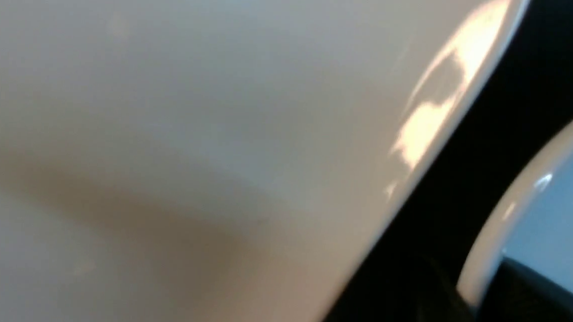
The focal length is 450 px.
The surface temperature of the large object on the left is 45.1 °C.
Operator: What's the depth to the plate seen at <161, 137> (cm)?
Robot: Looks like 10.4 cm.
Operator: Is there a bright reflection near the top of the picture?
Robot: Yes, there is a bright, warm-toned reflection near the top, right of centre.
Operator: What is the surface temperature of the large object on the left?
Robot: Its surface temperature is 45.1 °C.
Operator: What's the depth of the dish seen at <562, 212> in this frame (cm)?
Robot: Roughly 11.2 cm.
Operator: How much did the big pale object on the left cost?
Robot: I can't tell its price from the photo.
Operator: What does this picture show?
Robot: It is a blurry close-up of a large, smooth, off-white surface with a curved edge, with a dark gap beside it and part of a pale bluish object with a rounded rim on the right.
Operator: How far away from the viewer does the surface at <60, 290> sit (cm)?
Robot: Close to 10.6 cm.
